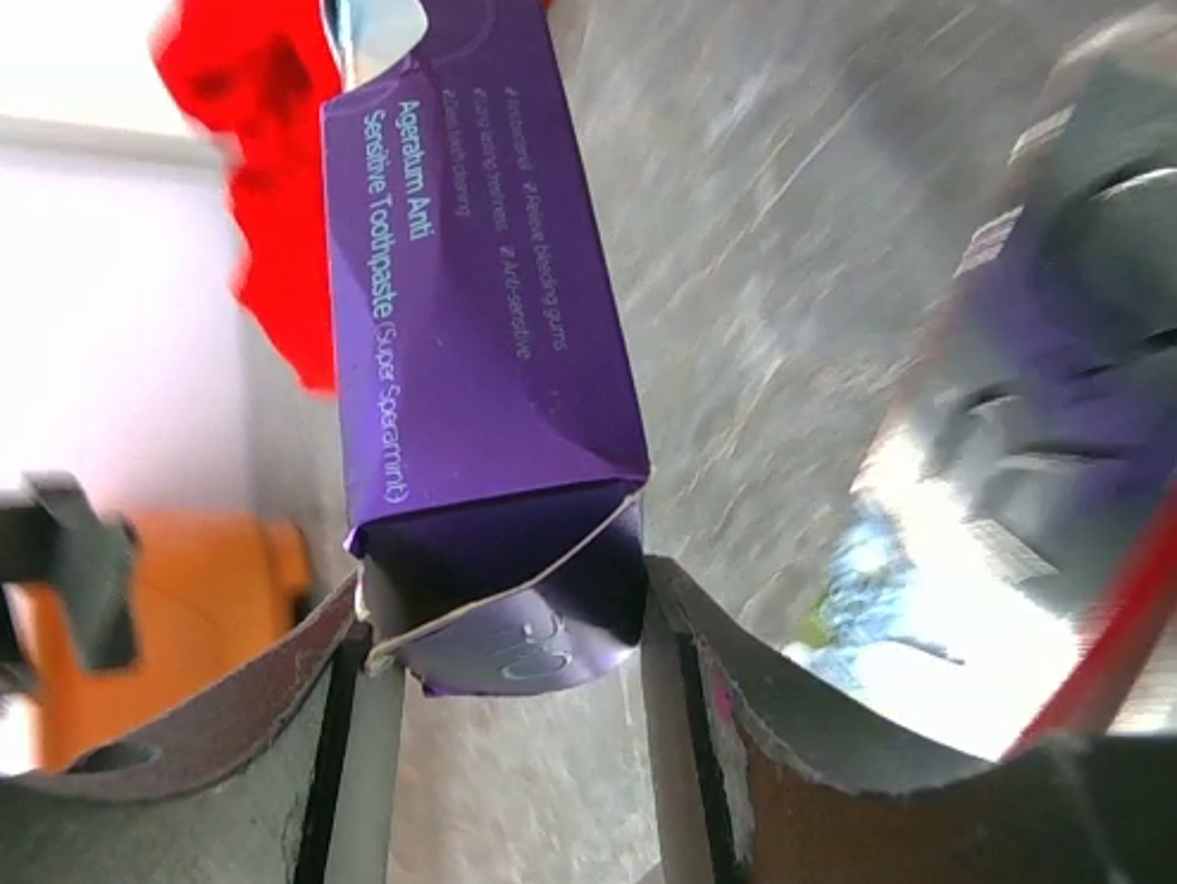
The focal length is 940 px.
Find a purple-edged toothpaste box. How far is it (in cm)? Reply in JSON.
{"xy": [492, 427], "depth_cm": 10.8}
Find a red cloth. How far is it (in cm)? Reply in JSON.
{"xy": [244, 60], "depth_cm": 44.6}
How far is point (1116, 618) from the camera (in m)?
0.136
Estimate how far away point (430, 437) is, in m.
0.108
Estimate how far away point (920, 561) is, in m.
0.164
